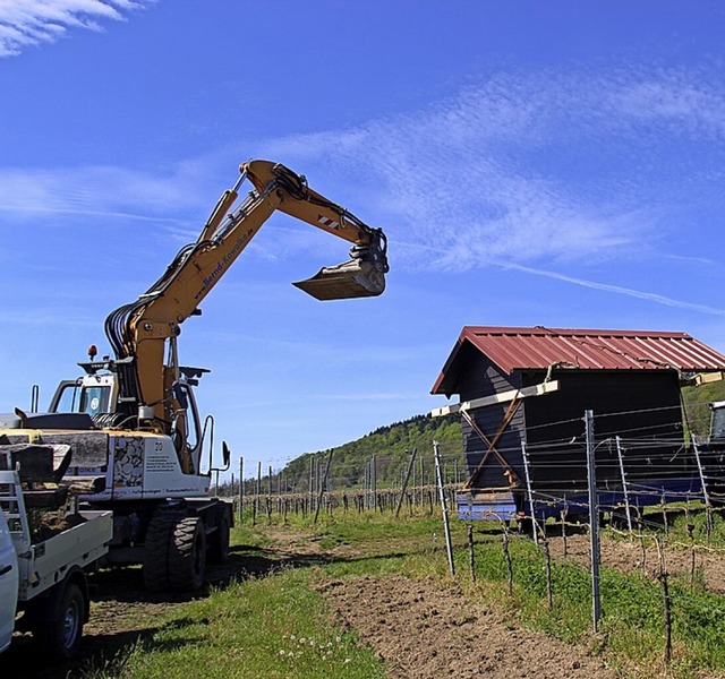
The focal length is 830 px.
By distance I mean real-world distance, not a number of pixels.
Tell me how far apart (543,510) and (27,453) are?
1114cm

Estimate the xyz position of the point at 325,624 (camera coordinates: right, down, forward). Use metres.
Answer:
(-0.40, 3.10, 9.00)

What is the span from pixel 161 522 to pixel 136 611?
5.94 feet

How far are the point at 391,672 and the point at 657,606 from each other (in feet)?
9.02

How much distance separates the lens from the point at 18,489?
7402mm

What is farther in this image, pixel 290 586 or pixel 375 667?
pixel 290 586

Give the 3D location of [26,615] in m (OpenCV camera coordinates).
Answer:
(-3.13, 2.57, 7.71)

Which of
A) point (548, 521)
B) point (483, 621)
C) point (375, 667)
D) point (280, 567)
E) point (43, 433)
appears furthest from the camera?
point (548, 521)

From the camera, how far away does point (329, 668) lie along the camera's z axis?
717 centimetres

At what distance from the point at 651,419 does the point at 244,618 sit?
37.5 feet

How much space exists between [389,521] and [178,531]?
481 inches

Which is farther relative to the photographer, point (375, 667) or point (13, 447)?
point (13, 447)

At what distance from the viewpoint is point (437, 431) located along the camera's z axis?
240 feet

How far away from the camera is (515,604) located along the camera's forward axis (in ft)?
29.0

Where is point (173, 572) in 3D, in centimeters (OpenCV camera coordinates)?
(-277, 342, 1216)

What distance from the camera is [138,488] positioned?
12.4 m

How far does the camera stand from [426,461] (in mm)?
45500

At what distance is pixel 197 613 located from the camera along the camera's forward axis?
403 inches

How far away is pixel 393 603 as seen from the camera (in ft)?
32.6

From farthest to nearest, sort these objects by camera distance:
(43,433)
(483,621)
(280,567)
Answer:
(280,567) → (43,433) → (483,621)

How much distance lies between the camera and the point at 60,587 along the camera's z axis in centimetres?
797

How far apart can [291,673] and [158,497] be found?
6.50m

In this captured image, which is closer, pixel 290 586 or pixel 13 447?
pixel 13 447
